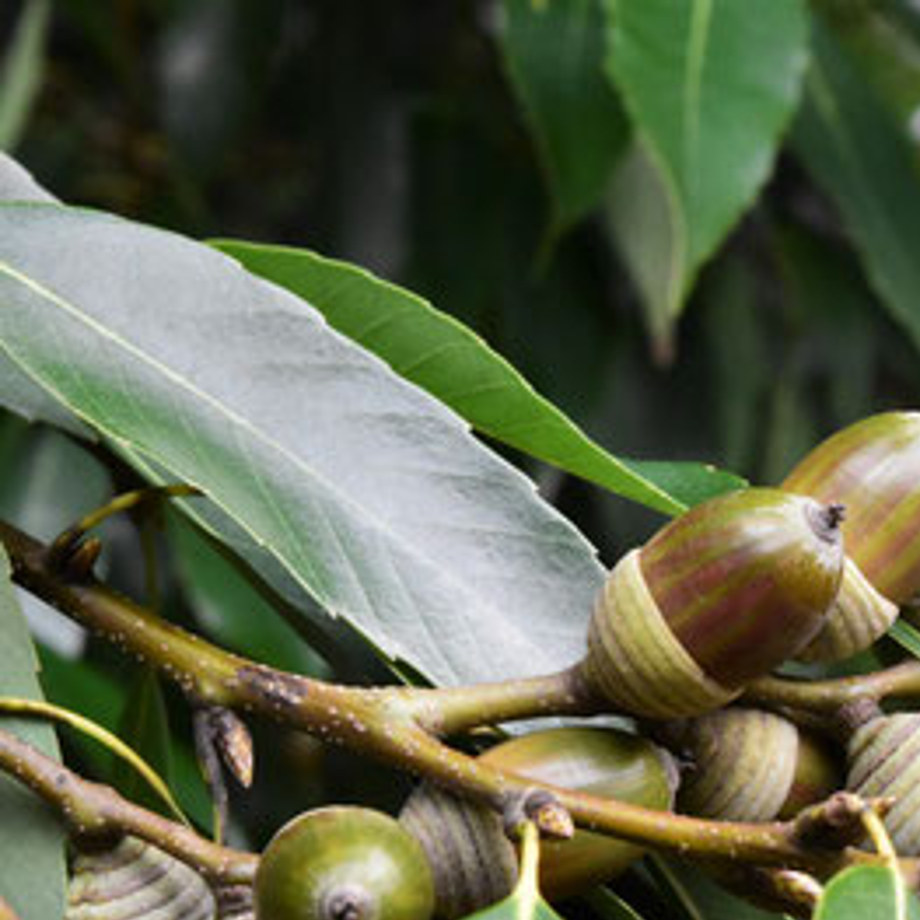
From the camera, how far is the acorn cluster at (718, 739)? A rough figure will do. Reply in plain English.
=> Along the camera's viewing axis, the acorn cluster at (718, 739) is 9 inches out.
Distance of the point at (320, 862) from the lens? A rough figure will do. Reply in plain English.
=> The z-distance from the camera to the point at (320, 862) is 8 inches.
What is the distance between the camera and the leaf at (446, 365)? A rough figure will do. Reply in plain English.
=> The estimated depth of the leaf at (446, 365) from the camera is 9 inches.
